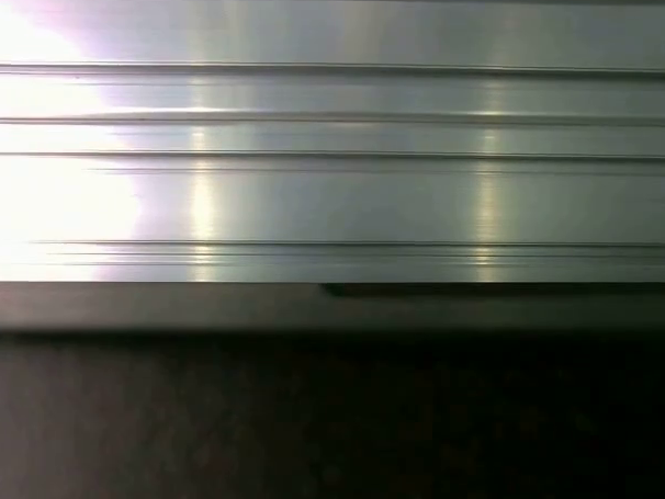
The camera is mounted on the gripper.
[request] Give an estimate of the distance between the surface at (626, 49) and the surface at (519, 27). (Unit: metres)
[reply] About 0.050 meters apart.
[request] What distance separates the surface at (157, 10) from the surface at (350, 161), in metres?
[reply] I'd say 0.112 meters.
[request] What distance separates the surface at (350, 161) from the camera, in metres?
[reply] Somewhere near 0.199 meters.
[request] Estimate the distance from the camera to the surface at (328, 183). (Unit: metres)
[reply] Around 0.200 meters.
[request] Work out how far the surface at (328, 183) is from the surface at (350, 88). (Unit: metres)
[reply] ~0.044 meters
[request] Checking: how far is the surface at (157, 10) from my camera right now, in metres?
[reply] I'd say 0.196 meters.
[request] How far away does the surface at (519, 27) sit from the point where this was shot, in metres?
[reply] Roughly 0.200 meters from the viewpoint.
[request] So how far away from us is the surface at (350, 88) in this picture, in metres?
[reply] Its depth is about 0.198 meters.
